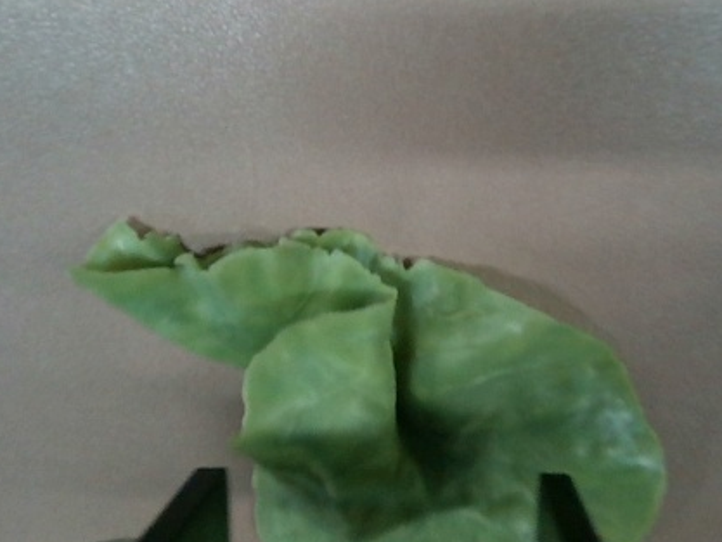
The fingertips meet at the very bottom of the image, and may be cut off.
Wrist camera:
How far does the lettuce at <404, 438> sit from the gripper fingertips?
22 millimetres.
